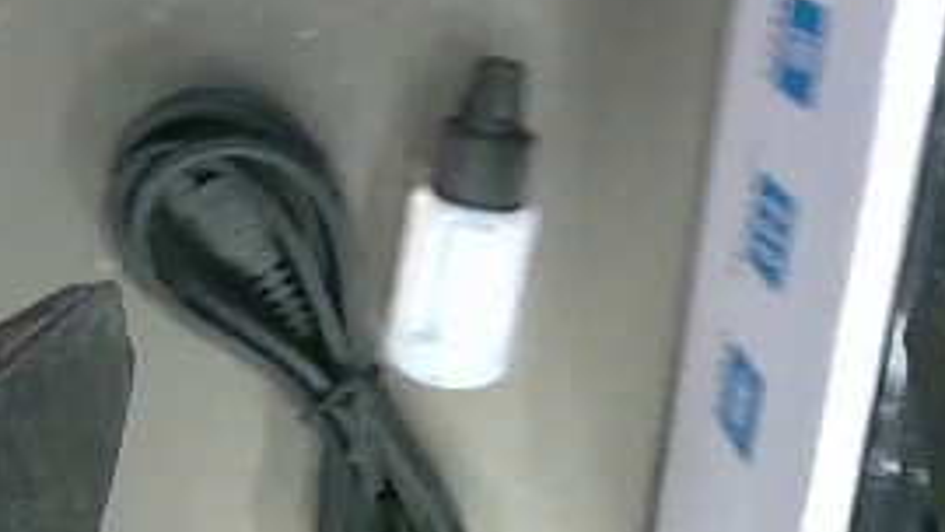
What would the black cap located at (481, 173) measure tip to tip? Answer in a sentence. In real life, the black cap located at (481, 173) is about 24 millimetres long.
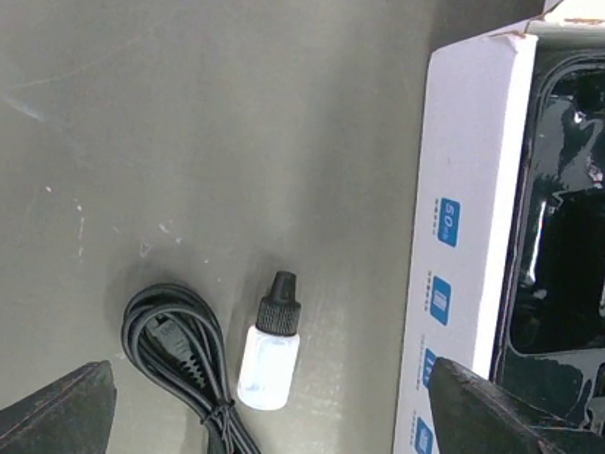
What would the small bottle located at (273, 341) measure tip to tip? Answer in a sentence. In real life, the small bottle located at (273, 341) is about 55 millimetres long.
